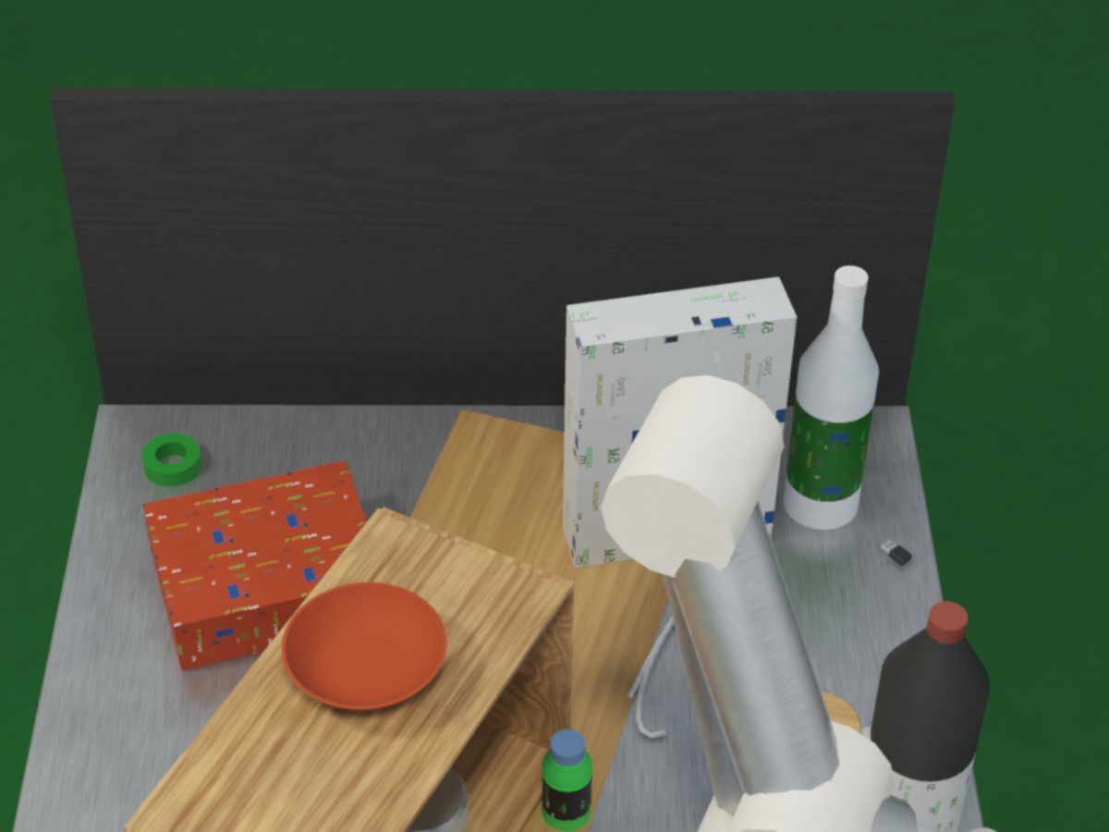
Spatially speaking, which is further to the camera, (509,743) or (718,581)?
(509,743)

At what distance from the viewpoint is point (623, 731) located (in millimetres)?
2034

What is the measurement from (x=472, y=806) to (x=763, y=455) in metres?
0.587

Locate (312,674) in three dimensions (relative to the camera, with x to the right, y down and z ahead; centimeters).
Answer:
(-19.3, 20.6, 176.2)

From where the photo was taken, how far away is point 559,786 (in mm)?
1909

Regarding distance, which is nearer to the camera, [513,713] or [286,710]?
[286,710]

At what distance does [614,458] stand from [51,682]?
568 mm

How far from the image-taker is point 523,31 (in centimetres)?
410.6

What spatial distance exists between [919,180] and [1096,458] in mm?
1222

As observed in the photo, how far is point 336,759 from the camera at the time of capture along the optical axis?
67.39 inches

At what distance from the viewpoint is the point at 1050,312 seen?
355.4 cm

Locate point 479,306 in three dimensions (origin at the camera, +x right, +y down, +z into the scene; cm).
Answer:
(-7.9, -11.6, 233.0)

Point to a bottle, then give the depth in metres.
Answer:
[566, 782], 1.905 metres

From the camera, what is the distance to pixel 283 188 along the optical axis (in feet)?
7.278

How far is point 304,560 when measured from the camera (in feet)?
6.863

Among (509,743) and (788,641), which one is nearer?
(788,641)

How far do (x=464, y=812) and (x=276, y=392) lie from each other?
2.152 feet

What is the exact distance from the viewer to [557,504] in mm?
2239
